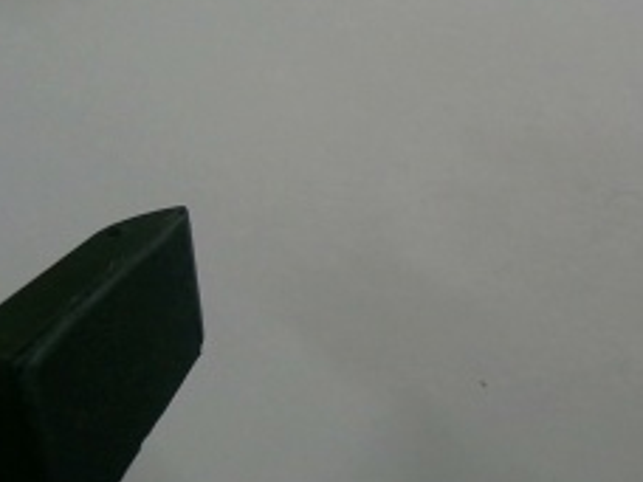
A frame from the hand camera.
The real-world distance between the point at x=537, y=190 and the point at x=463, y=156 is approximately 33 millimeters.
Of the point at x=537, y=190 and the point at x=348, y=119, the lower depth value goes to the point at x=537, y=190.
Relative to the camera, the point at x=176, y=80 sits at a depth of 300 millimeters.
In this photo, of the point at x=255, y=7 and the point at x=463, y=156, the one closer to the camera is the point at x=463, y=156.
